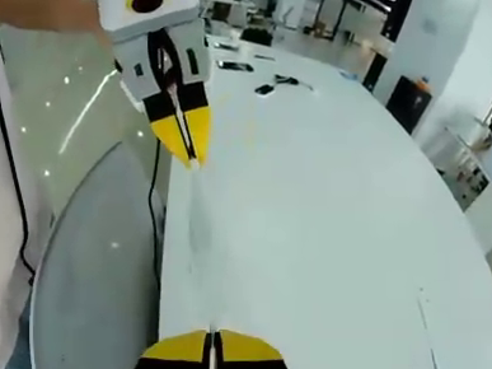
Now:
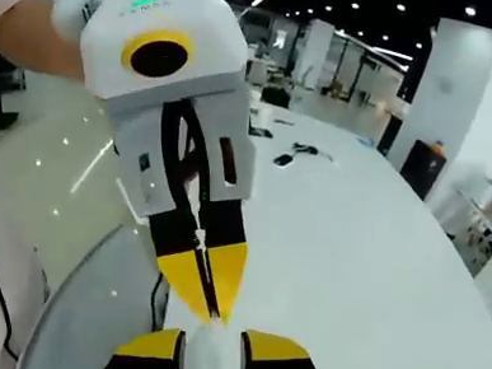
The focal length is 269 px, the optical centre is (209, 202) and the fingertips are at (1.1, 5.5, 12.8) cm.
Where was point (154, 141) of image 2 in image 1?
[144, 55]
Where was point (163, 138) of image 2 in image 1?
[149, 54]
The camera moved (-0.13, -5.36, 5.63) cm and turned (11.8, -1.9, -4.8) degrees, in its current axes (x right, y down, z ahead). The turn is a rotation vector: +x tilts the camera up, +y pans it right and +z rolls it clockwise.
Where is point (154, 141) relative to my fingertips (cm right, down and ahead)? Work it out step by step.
Match in image 1: (144, 55)
Lens distortion: too large to triangulate
Depth by eye ≈ 14.0 cm
Right of the camera = (x − centre x) × depth ÷ focal length = (154 − 209) × 14.0 ÷ 269 = -2.9 cm
Down from the camera = (y − centre y) × depth ÷ focal length = (141 − 202) × 14.0 ÷ 269 = -3.2 cm
Offset = (right, down, depth) − fingertips = (-2.9, -3.2, 14.0) − (1.1, 5.5, 12.8) = (-4.0, -8.7, 1.2) cm
Is that point where the fingertips would close? no
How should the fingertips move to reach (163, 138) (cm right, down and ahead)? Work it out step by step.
Match in image 1: (149, 54)
Lens distortion: too large to triangulate
Depth by eye ≈ 14.2 cm
Right of the camera = (x − centre x) × depth ÷ focal length = (163 − 209) × 14.2 ÷ 269 = -2.4 cm
Down from the camera = (y − centre y) × depth ÷ focal length = (138 − 202) × 14.2 ÷ 269 = -3.4 cm
Offset = (right, down, depth) − fingertips = (-2.4, -3.4, 14.2) − (1.1, 5.5, 12.8) = (-3.5, -8.9, 1.4) cm
Is that point where the fingertips would close? no
